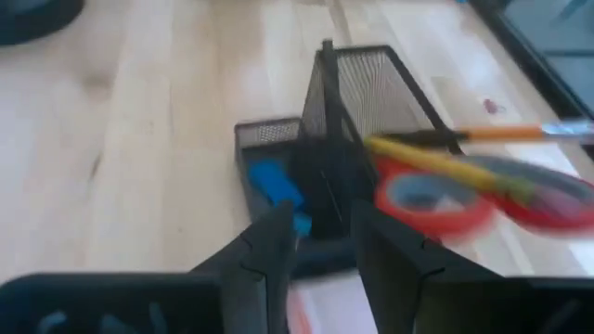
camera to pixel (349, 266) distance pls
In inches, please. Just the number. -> 8.1
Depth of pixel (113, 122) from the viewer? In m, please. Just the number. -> 0.244
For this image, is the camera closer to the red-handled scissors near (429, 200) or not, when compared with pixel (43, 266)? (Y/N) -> Y
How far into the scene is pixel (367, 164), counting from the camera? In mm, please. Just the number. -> 148
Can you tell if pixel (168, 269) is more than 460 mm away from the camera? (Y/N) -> N
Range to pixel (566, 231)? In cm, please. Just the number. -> 8.9
